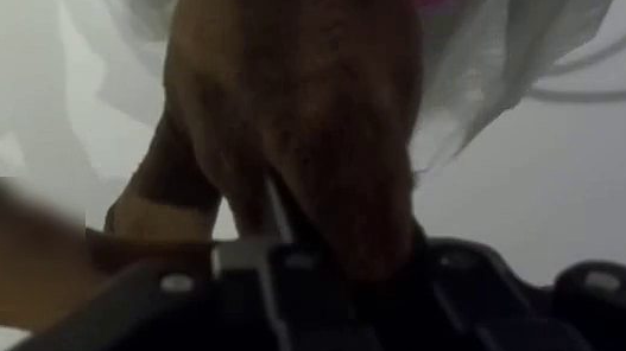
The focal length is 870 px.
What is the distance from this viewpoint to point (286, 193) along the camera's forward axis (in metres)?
0.15

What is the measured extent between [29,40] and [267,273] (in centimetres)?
34.2

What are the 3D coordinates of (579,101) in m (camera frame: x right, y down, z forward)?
(0.151, -0.044, 0.535)

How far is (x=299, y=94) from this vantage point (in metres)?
0.15

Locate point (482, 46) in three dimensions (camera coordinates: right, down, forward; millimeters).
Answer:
(79, -62, 426)

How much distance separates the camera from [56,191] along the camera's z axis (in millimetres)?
483

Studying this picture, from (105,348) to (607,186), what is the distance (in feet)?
1.69

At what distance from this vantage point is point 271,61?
15.4cm

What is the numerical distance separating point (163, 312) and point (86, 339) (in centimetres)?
1.1

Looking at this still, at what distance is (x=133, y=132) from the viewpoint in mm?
473

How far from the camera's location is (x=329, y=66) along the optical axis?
151mm

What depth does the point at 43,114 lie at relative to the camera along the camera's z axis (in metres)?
0.45

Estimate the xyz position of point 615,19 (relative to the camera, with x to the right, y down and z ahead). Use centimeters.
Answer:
(16.4, -8.7, 50.9)

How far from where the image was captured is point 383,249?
0.14 m

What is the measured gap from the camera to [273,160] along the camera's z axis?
0.15 meters

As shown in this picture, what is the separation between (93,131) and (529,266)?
29.9cm
